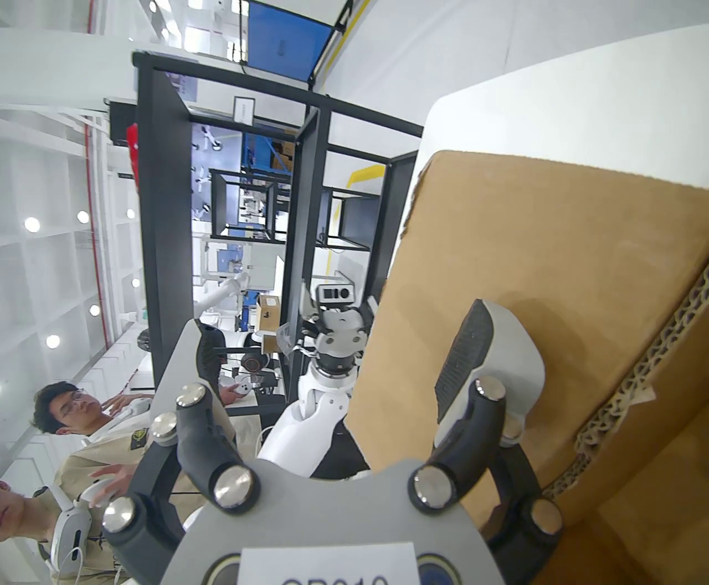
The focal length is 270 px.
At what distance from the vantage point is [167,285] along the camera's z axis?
628mm

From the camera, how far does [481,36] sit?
105.1cm

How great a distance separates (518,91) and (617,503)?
1.300 feet

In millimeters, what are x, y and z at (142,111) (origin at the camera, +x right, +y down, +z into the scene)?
(-374, -343, 467)

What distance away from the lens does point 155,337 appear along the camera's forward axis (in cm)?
60.3

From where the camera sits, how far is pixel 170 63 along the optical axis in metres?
0.454

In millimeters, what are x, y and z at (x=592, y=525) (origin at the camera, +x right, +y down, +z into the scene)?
(203, 186, 199)

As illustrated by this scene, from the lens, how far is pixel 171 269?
655 mm

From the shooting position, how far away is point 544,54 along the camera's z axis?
2.678ft

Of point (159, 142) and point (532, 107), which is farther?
point (159, 142)

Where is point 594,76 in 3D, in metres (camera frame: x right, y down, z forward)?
(0.217, -0.192, 0.204)

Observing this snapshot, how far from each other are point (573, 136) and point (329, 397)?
17.06 inches

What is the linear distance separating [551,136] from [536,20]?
112.1 cm

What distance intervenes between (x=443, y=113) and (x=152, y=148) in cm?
53.4

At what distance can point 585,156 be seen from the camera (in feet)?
0.715

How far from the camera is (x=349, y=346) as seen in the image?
1.256ft

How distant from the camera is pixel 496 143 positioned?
0.307m

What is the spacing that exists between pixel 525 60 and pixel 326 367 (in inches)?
50.46

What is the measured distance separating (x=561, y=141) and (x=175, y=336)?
2.734 ft
